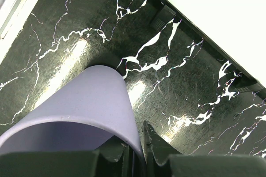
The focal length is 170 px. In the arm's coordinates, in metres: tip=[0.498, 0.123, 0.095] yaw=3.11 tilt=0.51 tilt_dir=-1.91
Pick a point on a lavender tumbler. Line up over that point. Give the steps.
Lavender tumbler: pixel (84, 106)
Going straight down, the gripper lands at: (130, 92)
Offset right in the picture ≈ -0.036 m
Offset up in the picture ≈ 0.036 m (measured parallel to the ground, though from here the point appears below the landing spot)
Picture right, in the arm's axes = (cos(yaw), sin(yaw)) = (cos(3.11), sin(3.11)) = (-1.000, 0.032)
Picture up, in the arm's axes = (-sin(yaw), cos(yaw)) = (-0.032, -1.000)
Move = offset right * picture right + offset up * picture up = -0.036 * (-1.000, 0.032) + 0.036 * (-0.032, -1.000) = (0.035, -0.037) m
Goal = tip + move = (0.498, 0.123) + (0.035, -0.037) = (0.533, 0.086) m
Length of the move = sqrt(0.035^2 + (-0.037)^2) = 0.051 m
Lined up to begin with (within 0.02 m)? 0.051 >= 0.02, so no
